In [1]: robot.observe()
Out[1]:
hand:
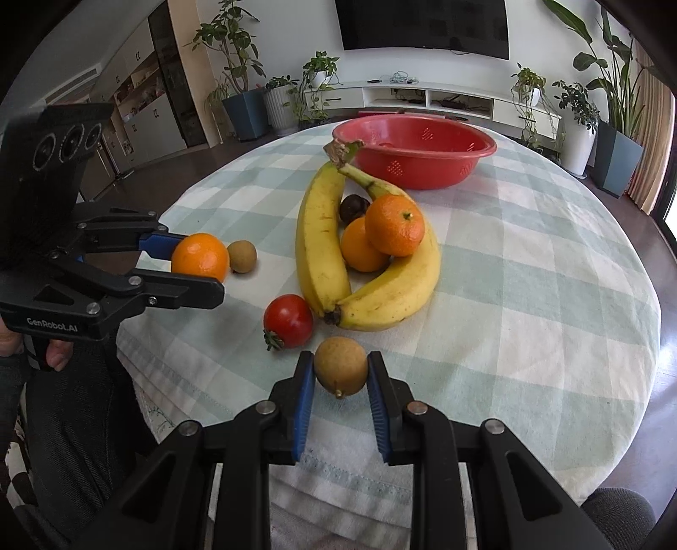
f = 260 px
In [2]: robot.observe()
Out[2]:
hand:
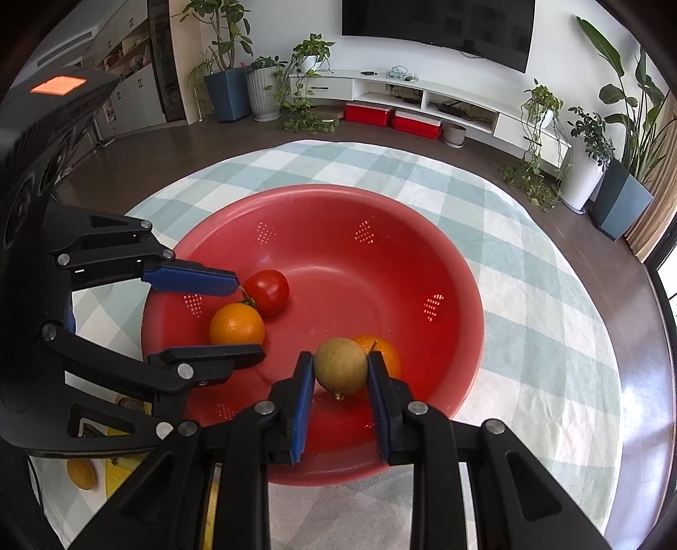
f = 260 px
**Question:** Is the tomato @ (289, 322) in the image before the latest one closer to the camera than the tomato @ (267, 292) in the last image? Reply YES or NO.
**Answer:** YES

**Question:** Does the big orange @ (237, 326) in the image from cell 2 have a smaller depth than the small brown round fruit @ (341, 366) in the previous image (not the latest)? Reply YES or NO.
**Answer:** NO

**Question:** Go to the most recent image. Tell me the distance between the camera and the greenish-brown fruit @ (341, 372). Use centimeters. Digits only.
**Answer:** 10.6

